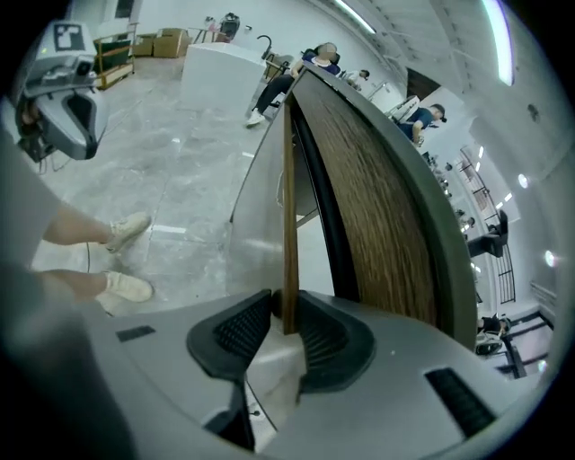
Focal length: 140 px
range to the surface at <369, 135>: 7.9 centimetres.
the surface at <382, 141> depth from viewpoint: 7.0 centimetres.
the surface at <172, 288> depth beyond the surface at <291, 235>: 37.3 centimetres.
Euclidean the surface at <172, 288>–the surface at <326, 104>: 82.3 centimetres.
3D dist the surface at <186, 252> to the surface at <369, 135>: 79.0 centimetres.
the surface at <186, 252>-the surface at <326, 104> closer to camera: The surface at <326, 104>.
